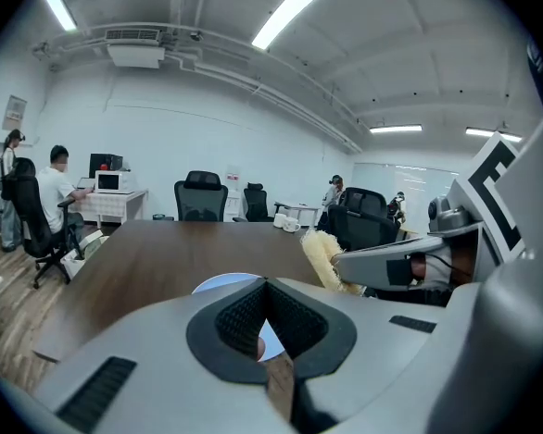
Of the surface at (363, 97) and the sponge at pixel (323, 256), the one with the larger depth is the surface at (363, 97).
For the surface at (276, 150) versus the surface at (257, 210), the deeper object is the surface at (276, 150).
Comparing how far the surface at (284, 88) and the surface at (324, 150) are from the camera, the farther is the surface at (324, 150).
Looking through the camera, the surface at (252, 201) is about three hundred three centimetres away.
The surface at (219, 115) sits two hundred forty-seven centimetres from the camera.
